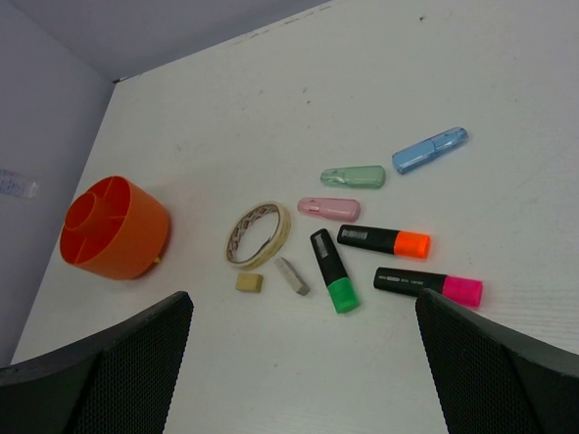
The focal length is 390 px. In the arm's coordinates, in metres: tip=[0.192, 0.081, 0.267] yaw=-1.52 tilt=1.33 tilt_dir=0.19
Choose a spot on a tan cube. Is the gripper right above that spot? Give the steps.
Tan cube: at (249, 283)
Going straight down, the gripper lands at: (446, 359)
Error right in the image ≈ -0.224 m
Error up in the image ≈ 0.106 m
Image right, in the arm's axes = (cos(yaw), sin(yaw)) = (cos(-1.52), sin(-1.52)) = (0.051, -0.999)
Image up, in the arm's axes = (-sin(yaw), cos(yaw)) = (0.999, 0.051)
Move = error right × image right + error up × image up = -0.224 × (0.051, -0.999) + 0.106 × (0.999, 0.051) = (0.094, 0.229) m
New position = tip + move = (0.192, 0.081) + (0.094, 0.229) = (0.286, 0.310) m
Length of the move = √(0.094² + 0.229²) = 0.248 m
Lined up (within 0.02 m)? 0.248 ≥ 0.02, so no
